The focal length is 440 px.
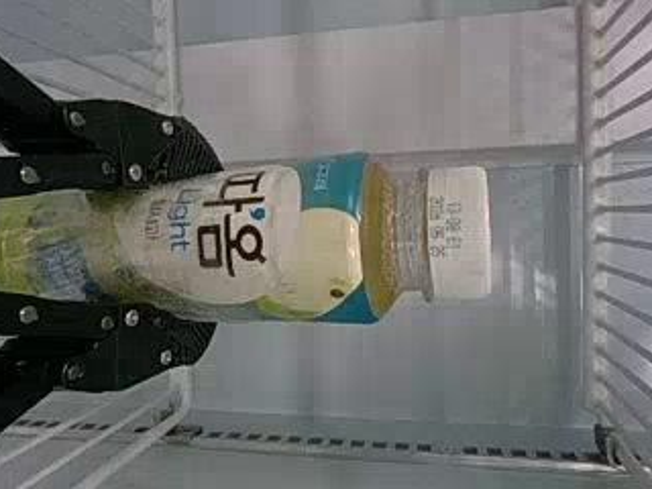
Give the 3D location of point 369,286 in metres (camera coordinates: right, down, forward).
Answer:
(0.013, 0.012, 0.125)

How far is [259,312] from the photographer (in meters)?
0.140

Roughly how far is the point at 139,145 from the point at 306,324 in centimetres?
20.8

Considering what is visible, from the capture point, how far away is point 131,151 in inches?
5.50

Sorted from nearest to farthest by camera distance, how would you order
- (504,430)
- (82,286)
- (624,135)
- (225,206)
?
(225,206) < (82,286) < (624,135) < (504,430)

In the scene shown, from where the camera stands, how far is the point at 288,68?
0.302m

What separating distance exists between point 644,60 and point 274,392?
0.999ft

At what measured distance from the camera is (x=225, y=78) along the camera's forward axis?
1.029 ft

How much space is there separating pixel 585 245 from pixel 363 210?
0.198 meters

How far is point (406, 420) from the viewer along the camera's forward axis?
1.018ft

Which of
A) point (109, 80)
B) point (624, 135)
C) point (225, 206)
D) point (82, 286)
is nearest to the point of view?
point (225, 206)

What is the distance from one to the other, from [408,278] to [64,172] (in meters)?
0.096

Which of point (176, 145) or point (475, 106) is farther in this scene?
point (475, 106)

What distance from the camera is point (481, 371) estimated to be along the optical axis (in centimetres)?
29.6

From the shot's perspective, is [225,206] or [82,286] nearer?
[225,206]

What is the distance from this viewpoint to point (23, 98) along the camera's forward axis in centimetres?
11.1

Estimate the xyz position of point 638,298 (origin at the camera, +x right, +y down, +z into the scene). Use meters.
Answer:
(0.203, 0.035, 0.270)

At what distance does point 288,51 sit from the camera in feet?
0.989

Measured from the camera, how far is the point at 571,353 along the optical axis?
0.280 m

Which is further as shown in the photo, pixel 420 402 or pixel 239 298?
pixel 420 402

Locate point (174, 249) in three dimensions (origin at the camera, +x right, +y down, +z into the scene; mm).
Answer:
(-45, 2, 137)

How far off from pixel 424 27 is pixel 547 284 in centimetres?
18.6

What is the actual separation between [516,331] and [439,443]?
8.9 centimetres
